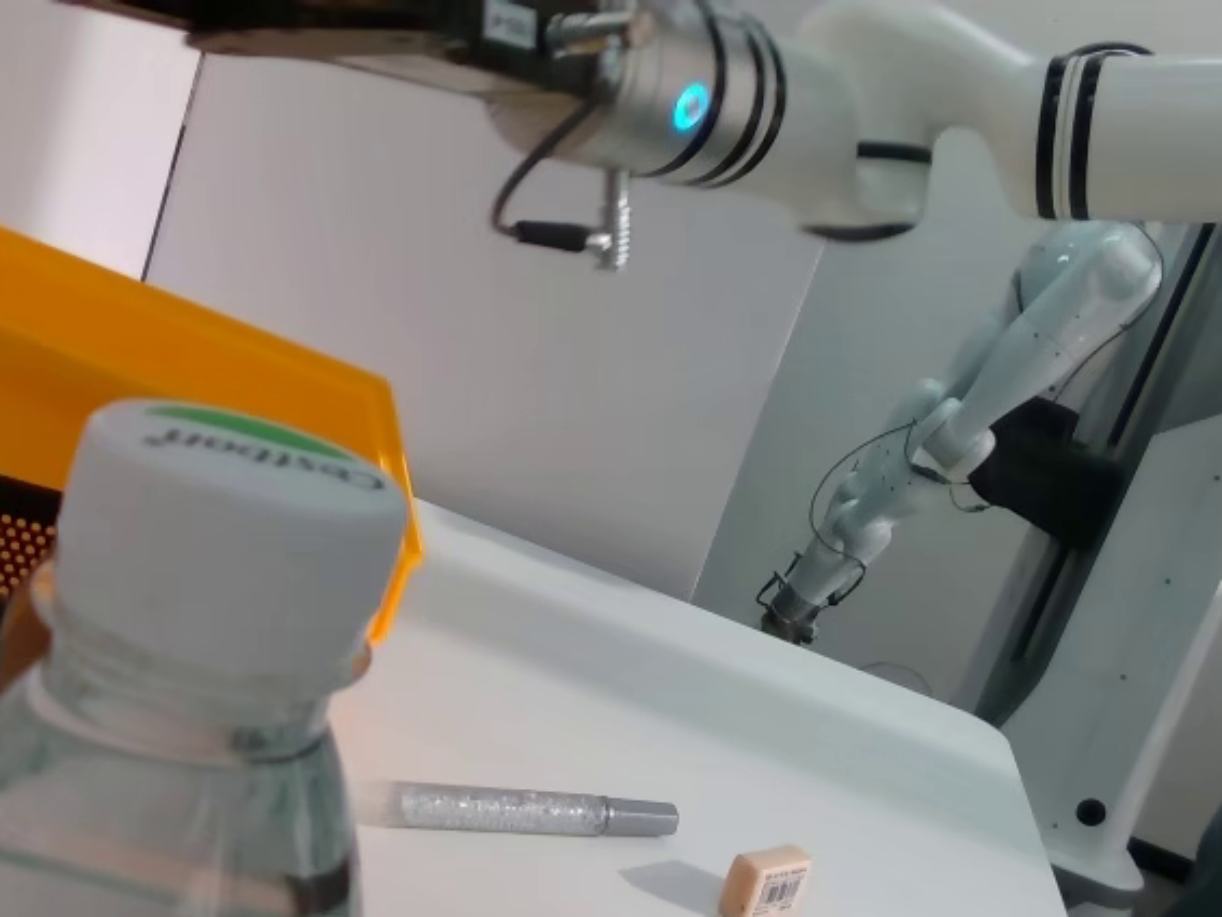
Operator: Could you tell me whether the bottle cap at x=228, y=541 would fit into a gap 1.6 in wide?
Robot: Yes.
